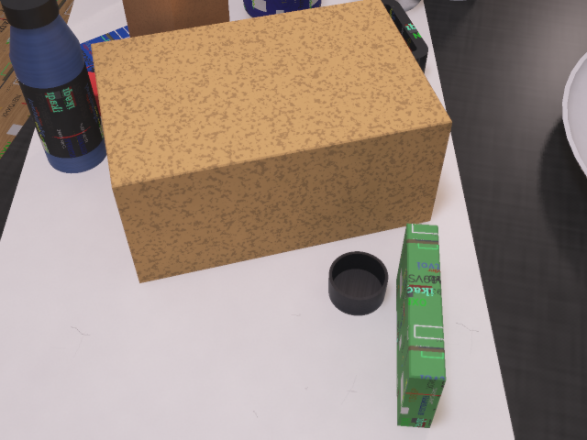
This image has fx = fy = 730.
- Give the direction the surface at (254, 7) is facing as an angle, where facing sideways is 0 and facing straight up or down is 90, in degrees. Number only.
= 0
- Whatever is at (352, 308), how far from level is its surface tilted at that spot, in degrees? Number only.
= 89
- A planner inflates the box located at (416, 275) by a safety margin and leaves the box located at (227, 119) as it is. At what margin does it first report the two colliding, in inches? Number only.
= 1.5
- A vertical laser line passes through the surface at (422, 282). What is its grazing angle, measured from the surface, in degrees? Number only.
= 90
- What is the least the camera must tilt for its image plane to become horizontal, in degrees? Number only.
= 39
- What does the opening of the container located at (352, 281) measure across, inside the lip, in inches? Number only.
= 1.2
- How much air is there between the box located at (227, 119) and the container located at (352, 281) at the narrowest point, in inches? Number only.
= 0.9
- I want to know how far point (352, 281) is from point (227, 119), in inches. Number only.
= 4.8
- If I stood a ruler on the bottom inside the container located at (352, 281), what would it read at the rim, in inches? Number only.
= 0.6
